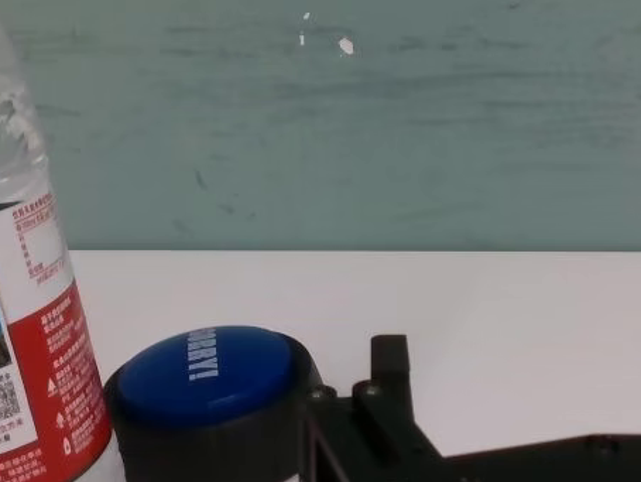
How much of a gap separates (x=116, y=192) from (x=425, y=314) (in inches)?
9.51

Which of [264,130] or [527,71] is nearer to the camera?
[527,71]

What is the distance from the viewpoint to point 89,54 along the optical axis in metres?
0.53

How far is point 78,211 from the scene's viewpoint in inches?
22.80

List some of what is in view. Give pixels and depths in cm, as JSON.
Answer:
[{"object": "button", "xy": [218, 409], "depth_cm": 29.0}]

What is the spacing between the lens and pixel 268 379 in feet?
0.99

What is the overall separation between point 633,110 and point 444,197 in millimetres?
114

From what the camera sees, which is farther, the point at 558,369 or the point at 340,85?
the point at 340,85

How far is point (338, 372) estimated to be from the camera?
379 millimetres

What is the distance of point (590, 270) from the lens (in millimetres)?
451

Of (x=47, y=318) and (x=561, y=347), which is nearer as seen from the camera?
(x=47, y=318)

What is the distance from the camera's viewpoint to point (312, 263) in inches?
20.07

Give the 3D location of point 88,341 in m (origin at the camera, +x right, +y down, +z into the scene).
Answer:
(-0.071, 0.031, 0.268)

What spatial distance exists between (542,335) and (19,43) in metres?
0.37

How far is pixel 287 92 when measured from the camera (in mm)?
502

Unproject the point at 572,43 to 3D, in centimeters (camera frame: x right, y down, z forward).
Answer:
(13.2, -10.3, 44.1)

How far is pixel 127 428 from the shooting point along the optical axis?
0.979 feet

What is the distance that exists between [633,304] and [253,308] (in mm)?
193
